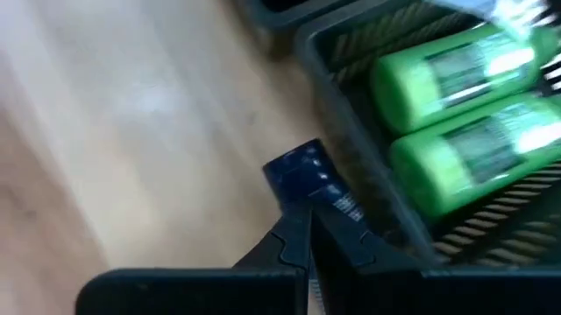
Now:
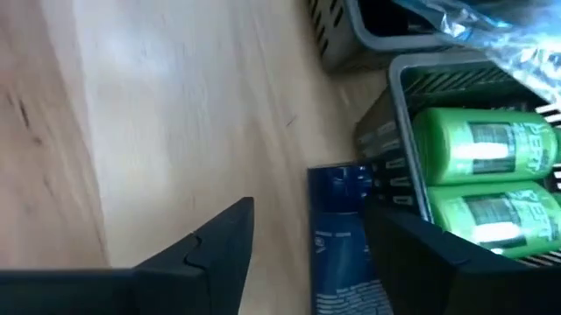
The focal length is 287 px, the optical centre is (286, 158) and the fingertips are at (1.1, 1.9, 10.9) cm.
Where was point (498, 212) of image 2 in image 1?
[485, 138]
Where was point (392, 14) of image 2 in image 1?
out of view
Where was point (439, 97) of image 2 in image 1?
[383, 45]
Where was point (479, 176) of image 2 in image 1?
[454, 108]
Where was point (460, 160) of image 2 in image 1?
[427, 100]
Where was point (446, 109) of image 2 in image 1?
[394, 54]
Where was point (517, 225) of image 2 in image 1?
[509, 145]
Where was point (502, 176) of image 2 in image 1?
[481, 99]
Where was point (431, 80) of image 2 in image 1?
[359, 34]
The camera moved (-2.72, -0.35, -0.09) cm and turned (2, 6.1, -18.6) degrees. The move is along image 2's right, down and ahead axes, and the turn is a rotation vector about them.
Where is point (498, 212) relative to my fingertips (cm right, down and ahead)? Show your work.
Same point in image 1: (485, 138)
Lens distortion: small
Corrected for the turn = (485, 138) rotated by (-2, -6.1, 18.6) degrees = (438, 205)
Disparity in x = 438 - 498 = -60 px
Pixels from centre = 438 - 286 = 152 px
Depth = (focal length × move right - pixels from centre × move ahead) / disparity = (287 × (-2.72) - 152 × (-0.09)) / (-60) = (-780.64 - (-13.68)) / (-60) = -766.96 / (-60) = 12.8 cm
Right of the camera = (x - centre x) × depth / focal length = (498 - 286) × 12.8 / 287 = 9.5 cm
Down from the camera = (y - centre y) × depth / focal length = (212 - 158) × 12.8 / 287 = 2.4 cm
Offset = (right, down, depth) - fingertips = (9.5, 2.4, 12.8) - (1.1, 1.9, 10.9) = (8.4, 0.5, 1.9) cm
Would closing now pinch that exact spot? no
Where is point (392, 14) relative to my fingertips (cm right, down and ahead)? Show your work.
Same point in image 1: out of view, so can't triangulate
Depth by eye ≈ 10.6 cm
Right of the camera = (x - centre x) × depth / focal length = (392 - 286) × 10.6 / 287 = 3.9 cm
Down from the camera = (y - centre y) × depth / focal length = (14 - 158) × 10.6 / 287 = -5.3 cm
Offset = (right, down, depth) - fingertips = (3.9, -5.3, 10.6) - (1.1, 1.9, 10.9) = (2.8, -7.2, -0.3) cm
Would closing now pinch that exact spot? no
